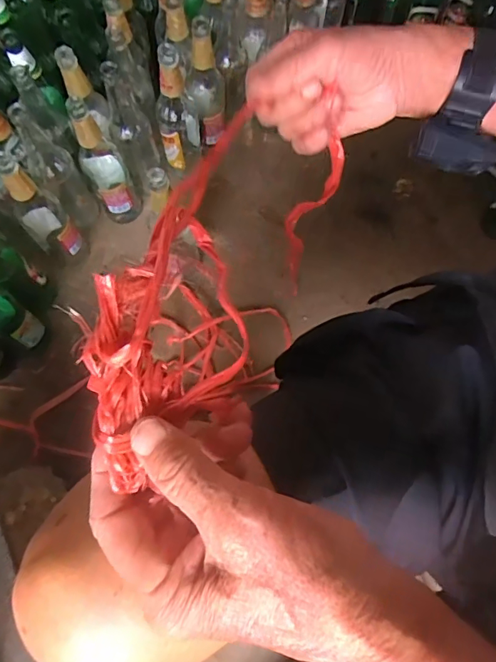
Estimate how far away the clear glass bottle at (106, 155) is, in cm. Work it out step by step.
Edge pixels: (66, 102), (134, 219)
Actual size ≈ 22.0 cm
Apparent size = √((134 − 66)² + (219 − 102)²) = 135 px
Focal length ≈ 460 px
Depth = focal length × actual size / apparent size = 460 × 22.0 / 135 = 75.0 cm
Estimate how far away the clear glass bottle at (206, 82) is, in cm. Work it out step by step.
Edge pixels: (192, 19), (216, 140)
Actual size ≈ 20.9 cm
Apparent size = √((216 − 192)² + (140 − 19)²) = 123 px
Depth = focal length × actual size / apparent size = 460 × 20.9 / 123 = 78.2 cm
